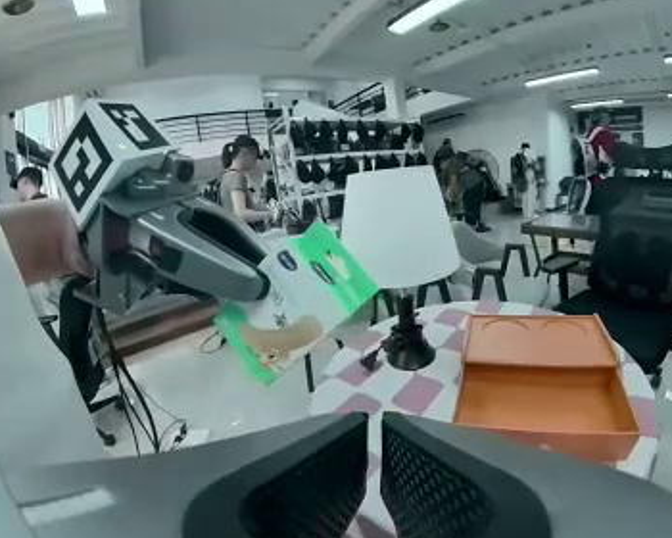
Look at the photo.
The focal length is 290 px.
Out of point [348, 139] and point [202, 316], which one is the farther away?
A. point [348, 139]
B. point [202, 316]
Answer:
A.
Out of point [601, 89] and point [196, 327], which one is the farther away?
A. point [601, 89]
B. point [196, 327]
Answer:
A.
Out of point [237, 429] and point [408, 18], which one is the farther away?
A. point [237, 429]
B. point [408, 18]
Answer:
B.
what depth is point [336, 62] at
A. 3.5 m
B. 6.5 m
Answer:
A.
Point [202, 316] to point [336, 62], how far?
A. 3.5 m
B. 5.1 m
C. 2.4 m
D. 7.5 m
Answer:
A.
